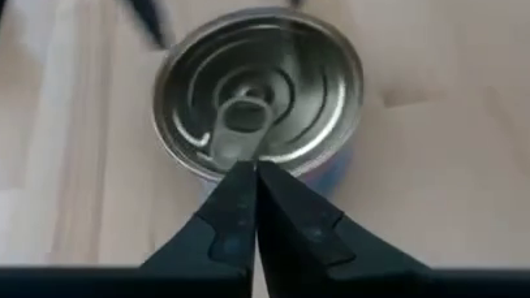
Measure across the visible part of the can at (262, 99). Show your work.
Real size ≈ 7.5 cm
Edge pixels: (154, 94), (361, 104)
Apparent size = √((361 - 154)² + (104 - 94)²) = 207 px
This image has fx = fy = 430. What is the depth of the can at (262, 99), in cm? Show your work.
Distance = focal length × real size / apparent size = 430 × 7.5 / 207 = 15.6 cm
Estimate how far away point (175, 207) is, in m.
0.20
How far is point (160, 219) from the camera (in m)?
0.20
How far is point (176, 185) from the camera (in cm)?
20.8
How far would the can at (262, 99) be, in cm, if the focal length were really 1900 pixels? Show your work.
Distance = focal length × real size / apparent size = 1900 × 7.5 / 207 = 68.8 cm
